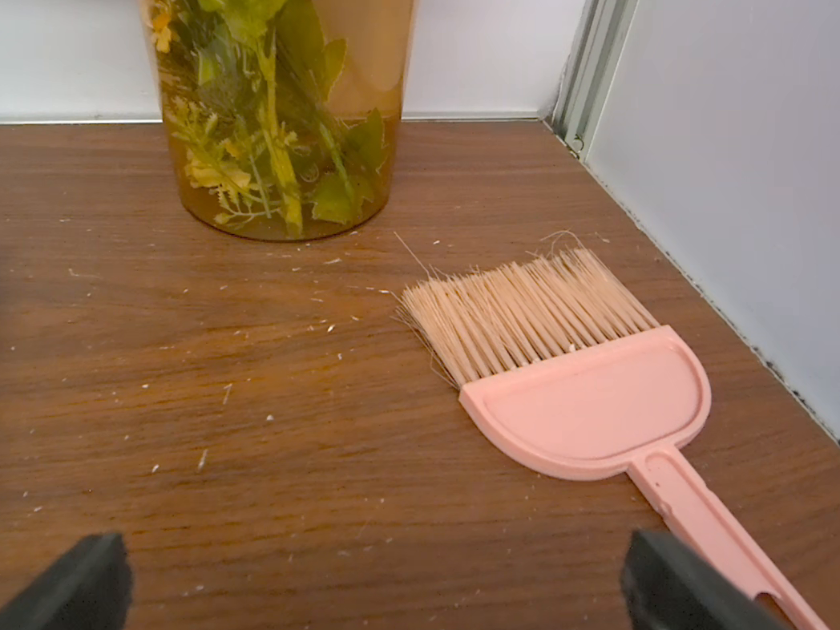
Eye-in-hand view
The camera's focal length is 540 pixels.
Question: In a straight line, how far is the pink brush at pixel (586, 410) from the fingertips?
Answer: Distance is 0.172 m.

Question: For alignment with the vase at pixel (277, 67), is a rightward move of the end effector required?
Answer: nope

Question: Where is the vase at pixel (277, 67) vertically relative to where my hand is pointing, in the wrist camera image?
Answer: Nudge it 0.047 m up.

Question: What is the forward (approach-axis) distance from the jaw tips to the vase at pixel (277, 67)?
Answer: It's 0.222 m.

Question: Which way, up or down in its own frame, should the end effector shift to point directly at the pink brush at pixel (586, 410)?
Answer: The gripper should go down.

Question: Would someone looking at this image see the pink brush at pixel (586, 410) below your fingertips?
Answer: Nope.

